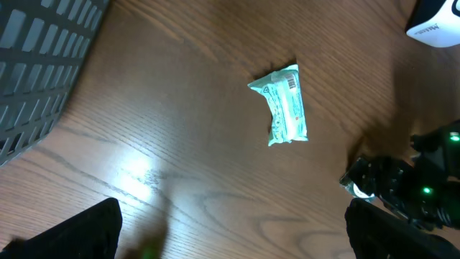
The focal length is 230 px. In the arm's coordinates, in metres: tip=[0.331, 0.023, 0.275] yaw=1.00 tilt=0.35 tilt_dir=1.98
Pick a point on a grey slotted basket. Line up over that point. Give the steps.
Grey slotted basket: pixel (48, 27)
Where the gripper would land: (195, 121)
Offset right in the picture ≈ -0.126 m
Offset up in the picture ≈ 0.098 m
Picture right, in the arm's axes = (cos(yaw), sin(yaw)) = (cos(1.00), sin(1.00)) = (0.540, 0.841)
Picture up, in the arm's axes = (-sin(yaw), cos(yaw)) = (-0.841, 0.540)
Move = offset right · picture right + offset up · picture up = -0.126 · (0.540, 0.841) + 0.098 · (-0.841, 0.540) = (-0.150, -0.053) m
New position = tip + move = (0.331, 0.023) + (-0.150, -0.053) = (0.181, -0.030) m
Length of the move = √((-0.150)² + (-0.053)²) = 0.159 m
Lined up already (within 0.02 m)? 0.159 ≥ 0.02, so no
